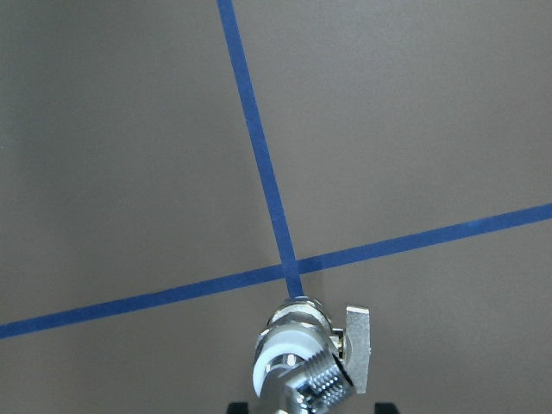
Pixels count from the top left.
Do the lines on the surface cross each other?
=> Yes, they cross each other.
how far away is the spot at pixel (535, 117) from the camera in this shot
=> 0.264 m.
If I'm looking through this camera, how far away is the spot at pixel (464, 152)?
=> 0.267 m.
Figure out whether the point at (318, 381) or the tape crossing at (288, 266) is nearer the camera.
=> The point at (318, 381).
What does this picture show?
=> A shiny metal and white fitting with a threaded end and a flat pale lever sits on a plain grey-brown surface marked with crossing blue lines.
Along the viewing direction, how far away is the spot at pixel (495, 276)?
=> 0.266 m.
